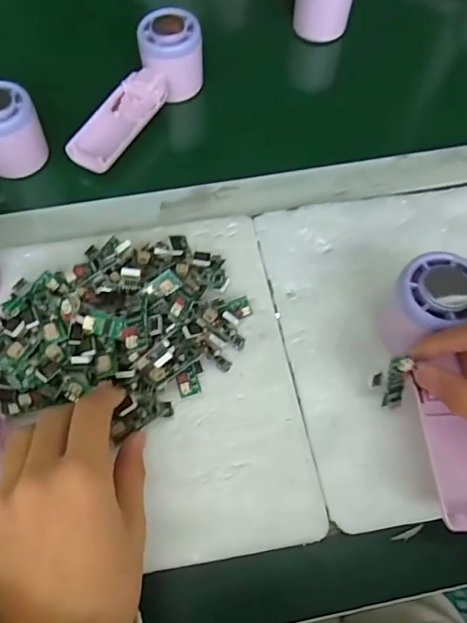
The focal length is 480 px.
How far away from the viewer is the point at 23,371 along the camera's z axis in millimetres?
298

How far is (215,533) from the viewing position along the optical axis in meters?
0.283

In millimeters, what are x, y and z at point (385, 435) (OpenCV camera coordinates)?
(98, 82, 311)

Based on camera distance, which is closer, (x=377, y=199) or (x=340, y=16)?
(x=377, y=199)

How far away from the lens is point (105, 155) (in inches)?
16.61

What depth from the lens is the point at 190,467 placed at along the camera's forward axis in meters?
0.300

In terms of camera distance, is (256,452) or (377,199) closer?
(256,452)

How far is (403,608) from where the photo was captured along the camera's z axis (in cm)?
39.9

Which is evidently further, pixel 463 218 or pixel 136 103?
pixel 136 103

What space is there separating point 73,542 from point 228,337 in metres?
0.170

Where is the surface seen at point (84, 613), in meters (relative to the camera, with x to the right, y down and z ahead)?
(-0.064, 0.130, 0.193)

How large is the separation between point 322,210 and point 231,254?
84 millimetres

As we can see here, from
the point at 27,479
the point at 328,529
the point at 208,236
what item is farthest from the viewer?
the point at 208,236

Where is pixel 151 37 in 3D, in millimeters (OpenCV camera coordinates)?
(-72, -237, 447)

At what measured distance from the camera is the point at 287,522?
0.947 feet

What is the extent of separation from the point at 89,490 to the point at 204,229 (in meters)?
0.238

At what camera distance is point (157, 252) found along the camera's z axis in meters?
0.358

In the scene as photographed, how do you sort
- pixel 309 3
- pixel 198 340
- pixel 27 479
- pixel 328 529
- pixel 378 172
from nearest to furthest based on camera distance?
1. pixel 27 479
2. pixel 328 529
3. pixel 198 340
4. pixel 378 172
5. pixel 309 3

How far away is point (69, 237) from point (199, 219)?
0.346ft

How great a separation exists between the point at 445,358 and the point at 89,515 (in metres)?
0.231

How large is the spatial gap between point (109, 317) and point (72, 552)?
15.3 cm

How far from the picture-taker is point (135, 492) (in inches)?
10.17

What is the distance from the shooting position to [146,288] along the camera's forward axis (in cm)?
32.7
